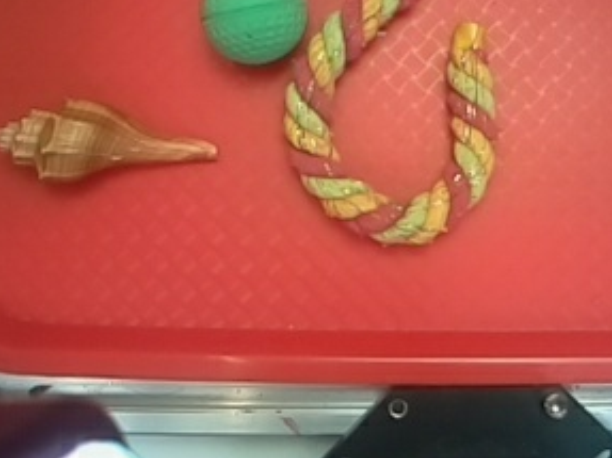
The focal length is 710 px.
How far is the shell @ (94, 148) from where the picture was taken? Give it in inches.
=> 10.8 in
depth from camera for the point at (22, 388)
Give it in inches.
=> 11.8 in
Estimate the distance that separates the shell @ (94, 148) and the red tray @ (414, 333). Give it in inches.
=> 5.5 in
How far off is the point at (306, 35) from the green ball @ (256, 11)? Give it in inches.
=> 1.3 in
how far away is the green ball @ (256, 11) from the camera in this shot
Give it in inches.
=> 9.9 in
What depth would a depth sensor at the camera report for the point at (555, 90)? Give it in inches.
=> 10.4 in
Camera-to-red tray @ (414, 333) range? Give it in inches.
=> 10.7 in
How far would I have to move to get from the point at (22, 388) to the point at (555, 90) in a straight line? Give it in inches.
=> 9.5 in
